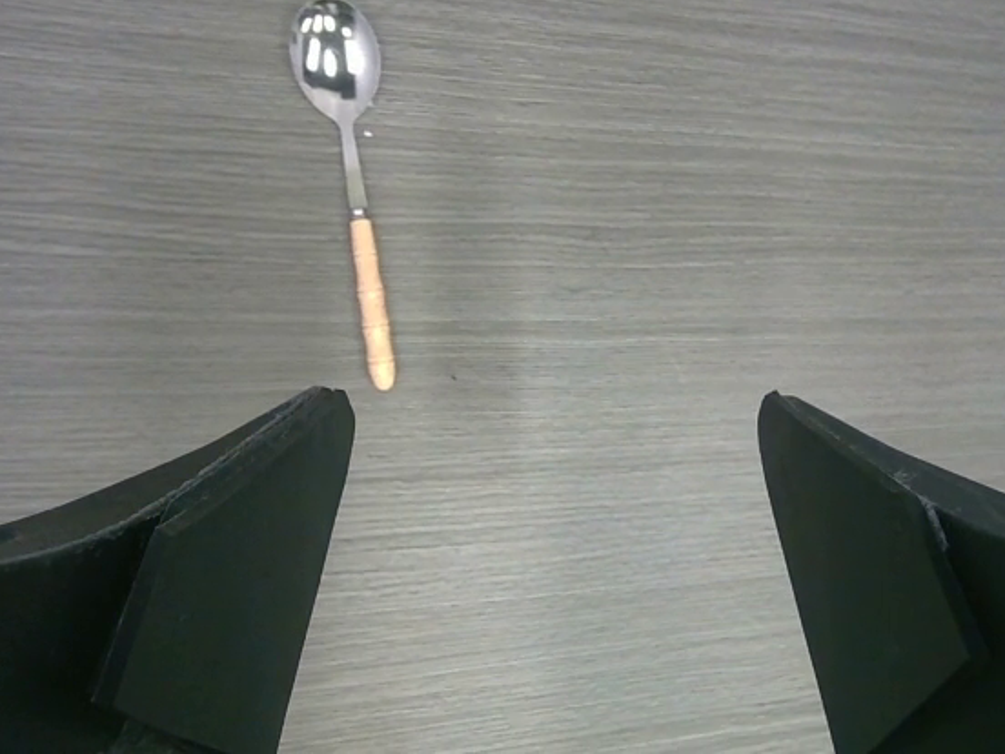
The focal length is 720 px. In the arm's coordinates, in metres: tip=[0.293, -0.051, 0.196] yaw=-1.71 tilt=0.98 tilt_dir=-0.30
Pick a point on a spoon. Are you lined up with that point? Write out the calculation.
Spoon: at (335, 53)
Spot straight below the gripper: (462, 395)
Error right in the image ≈ -0.057 m
Error up in the image ≈ 0.142 m
Image right, in the arm's axes = (cos(yaw), sin(yaw)) = (cos(-1.71), sin(-1.71)) = (-0.139, -0.990)
Image up, in the arm's axes = (-sin(yaw), cos(yaw)) = (0.990, -0.139)
Move = error right * image right + error up * image up = -0.057 * (-0.139, -0.990) + 0.142 * (0.990, -0.139) = (0.149, 0.037) m
New position = tip + move = (0.293, -0.051) + (0.149, 0.037) = (0.442, -0.014) m
Distance to move = sqrt(0.149^2 + 0.037^2) = 0.154 m
Lined up (within 0.02 m)? 0.154 >= 0.02, so no
